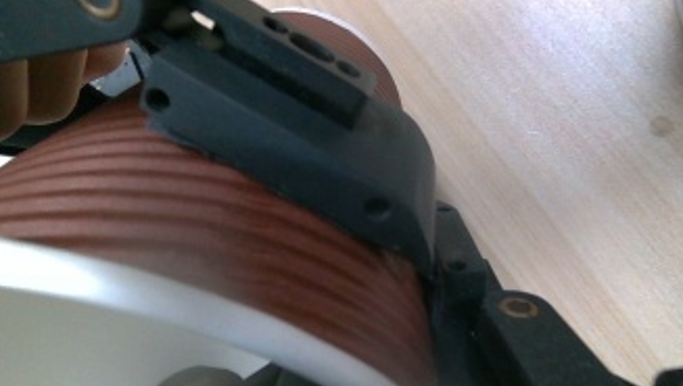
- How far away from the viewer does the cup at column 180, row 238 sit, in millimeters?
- 55 mm
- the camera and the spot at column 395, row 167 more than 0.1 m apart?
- no
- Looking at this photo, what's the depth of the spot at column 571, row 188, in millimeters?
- 145 mm
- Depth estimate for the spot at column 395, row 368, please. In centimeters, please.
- 6.0 cm
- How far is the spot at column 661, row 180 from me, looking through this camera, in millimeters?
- 132 mm
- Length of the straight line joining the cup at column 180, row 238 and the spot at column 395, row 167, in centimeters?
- 3.2 cm
